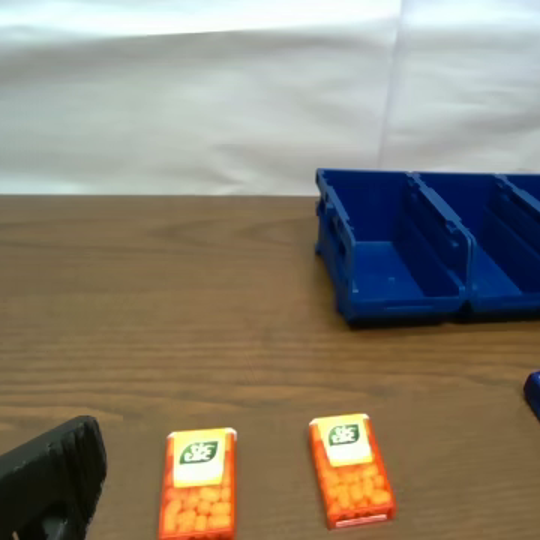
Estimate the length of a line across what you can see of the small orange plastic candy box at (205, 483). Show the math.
Actual span ≈ 3.7 cm
Opposite edges: (164, 483), (235, 484)
Apparent span = √((235 − 164)² + (484 − 483)²) = 71 px
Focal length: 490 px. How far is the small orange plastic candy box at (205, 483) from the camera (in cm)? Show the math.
Depth = focal length × actual span / apparent span = 490 × 3.7 / 71 = 25.5 cm
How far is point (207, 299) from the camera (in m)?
0.418
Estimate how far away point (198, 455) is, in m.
0.269
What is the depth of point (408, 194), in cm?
48.0
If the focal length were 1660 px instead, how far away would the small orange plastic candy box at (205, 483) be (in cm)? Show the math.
Depth = focal length × actual span / apparent span = 1660 × 3.7 / 71 = 86.5 cm
